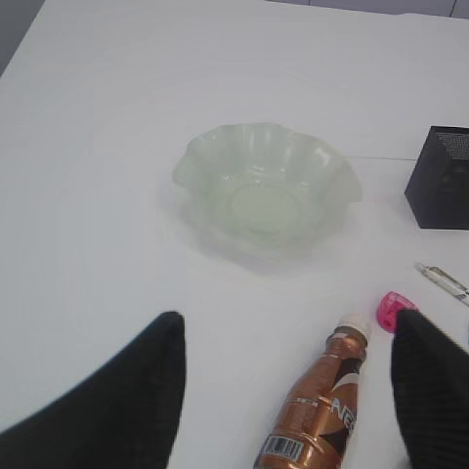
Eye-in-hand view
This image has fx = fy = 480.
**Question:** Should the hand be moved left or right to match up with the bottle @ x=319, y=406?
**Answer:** right

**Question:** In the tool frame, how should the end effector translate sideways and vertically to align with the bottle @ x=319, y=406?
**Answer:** 2.6 cm to the right, 18.7 cm down

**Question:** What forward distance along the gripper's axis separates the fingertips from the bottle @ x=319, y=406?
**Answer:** 18.5 cm

